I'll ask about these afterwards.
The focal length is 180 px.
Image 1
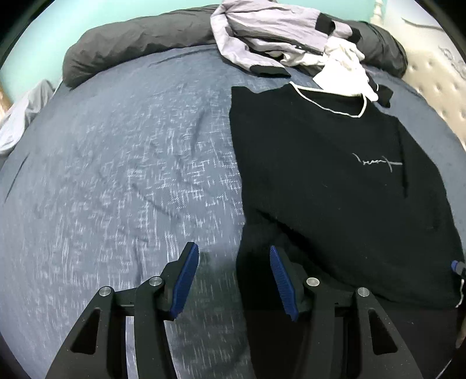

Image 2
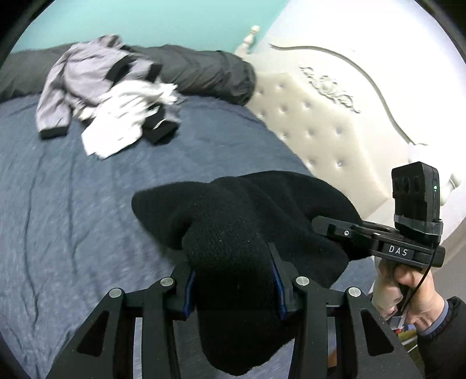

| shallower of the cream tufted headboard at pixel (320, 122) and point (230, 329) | Point (230, 329) |
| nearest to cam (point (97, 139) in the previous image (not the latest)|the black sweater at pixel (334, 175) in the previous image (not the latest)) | The black sweater at pixel (334, 175) in the previous image (not the latest) |
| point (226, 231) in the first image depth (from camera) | 6 inches |
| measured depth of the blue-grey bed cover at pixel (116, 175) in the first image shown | 7 inches |
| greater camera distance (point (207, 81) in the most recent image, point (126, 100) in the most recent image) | Point (207, 81) in the most recent image |
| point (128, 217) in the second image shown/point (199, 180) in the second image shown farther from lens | Point (199, 180) in the second image shown |
